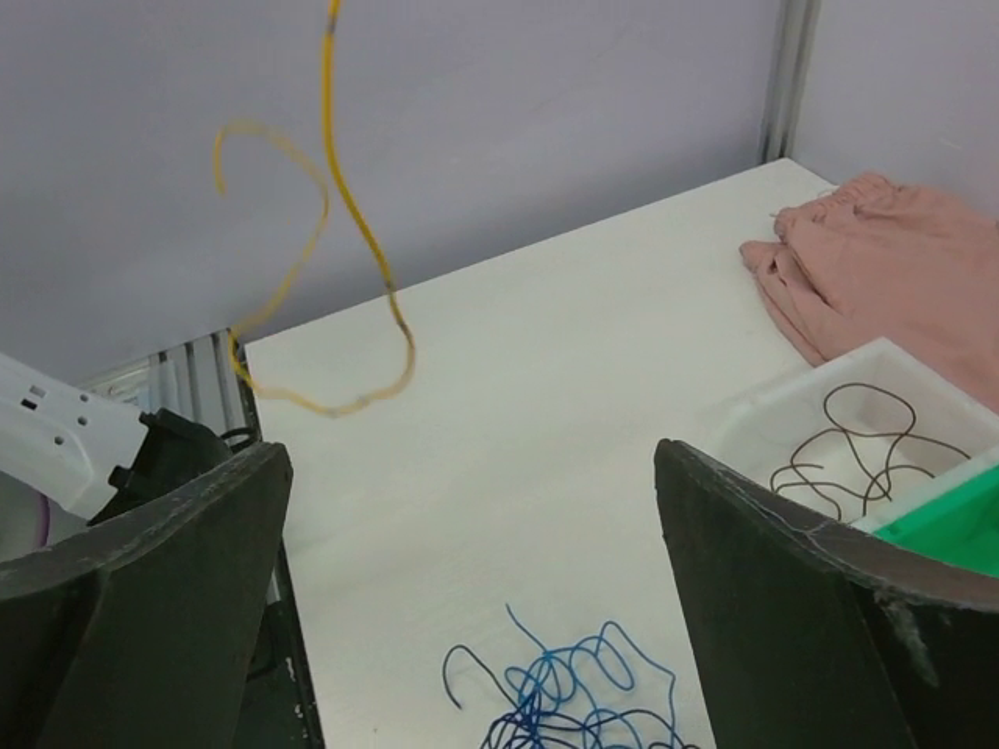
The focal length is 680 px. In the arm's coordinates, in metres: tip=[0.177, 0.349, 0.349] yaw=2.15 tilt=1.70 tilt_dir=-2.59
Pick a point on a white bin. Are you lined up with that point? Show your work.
White bin: at (768, 420)
Spot straight below the gripper: below the image
Gap right in the image ≈ 0.183 m
Gap up in the image ≈ 0.241 m
Image right, in the arm's axes = (cos(yaw), sin(yaw)) = (cos(2.15), sin(2.15)) = (-0.547, 0.837)
Image up, in the arm's axes = (-sin(yaw), cos(yaw)) = (-0.837, -0.547)
Move = gap right * image right + gap up * image up = 0.183 * (-0.547, 0.837) + 0.241 * (-0.837, -0.547) = (-0.302, 0.021) m
Goal = tip + move = (0.177, 0.349) + (-0.302, 0.021) = (-0.125, 0.370) m
Length of the move = sqrt((-0.302)^2 + 0.021^2) = 0.303 m
Lined up (within 0.02 m)? 0.303 >= 0.02, so no
